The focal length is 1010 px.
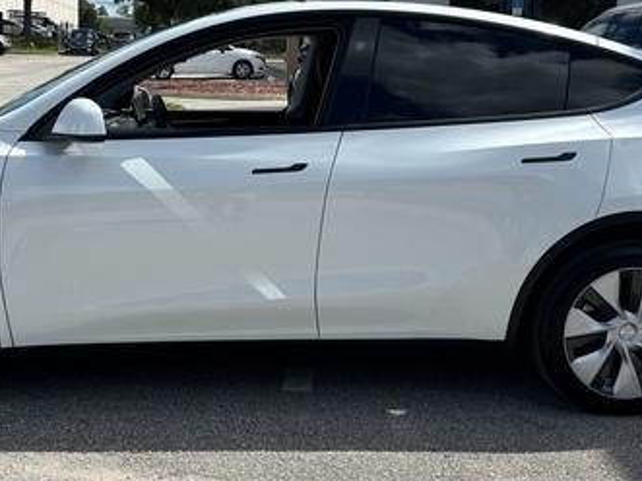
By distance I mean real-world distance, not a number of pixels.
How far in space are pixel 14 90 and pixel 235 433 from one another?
23895 mm

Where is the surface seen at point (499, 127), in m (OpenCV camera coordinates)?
(0.72, -0.46, 4.08)

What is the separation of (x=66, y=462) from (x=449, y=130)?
195 cm

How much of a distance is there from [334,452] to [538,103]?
5.38ft

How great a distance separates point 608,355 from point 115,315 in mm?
1998

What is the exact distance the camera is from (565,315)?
412 cm

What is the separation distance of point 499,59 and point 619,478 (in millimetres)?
1715

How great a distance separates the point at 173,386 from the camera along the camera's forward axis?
441 cm

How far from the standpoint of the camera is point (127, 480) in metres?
3.54

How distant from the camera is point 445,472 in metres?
3.71

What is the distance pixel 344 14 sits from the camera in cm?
411

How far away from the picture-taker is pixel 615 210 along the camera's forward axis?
405 centimetres

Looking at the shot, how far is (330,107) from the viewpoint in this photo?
4.04m

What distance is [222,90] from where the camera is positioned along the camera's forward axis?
5615 millimetres

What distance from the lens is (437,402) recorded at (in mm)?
4377

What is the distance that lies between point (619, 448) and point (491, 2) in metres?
23.1

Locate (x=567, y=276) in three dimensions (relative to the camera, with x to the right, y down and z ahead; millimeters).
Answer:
(987, 144, 4093)

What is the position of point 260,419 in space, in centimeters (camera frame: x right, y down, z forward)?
(-25, 73, 410)
